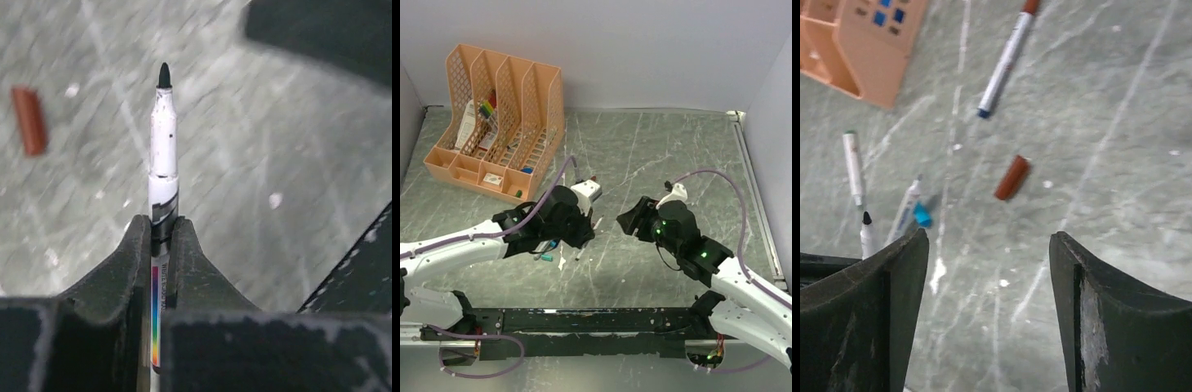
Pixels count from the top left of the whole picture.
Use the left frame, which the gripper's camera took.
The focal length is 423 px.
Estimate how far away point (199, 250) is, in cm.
11.1
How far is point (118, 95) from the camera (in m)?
0.275
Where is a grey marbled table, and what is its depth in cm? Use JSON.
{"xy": [281, 134], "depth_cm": 30.9}
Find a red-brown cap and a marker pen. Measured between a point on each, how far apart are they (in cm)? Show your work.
Red-brown cap: pixel (28, 119), depth ≈ 25.1 cm
Marker pen: pixel (163, 148), depth ≈ 12.6 cm
Offset across the image ≈ 9.0 cm
Depth offset = 25.1 - 12.6 = 12.5 cm
Total distance = √(offset across the image² + depth offset²) = √(9.0² + 12.5²) = 15.4 cm
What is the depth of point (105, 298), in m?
0.080
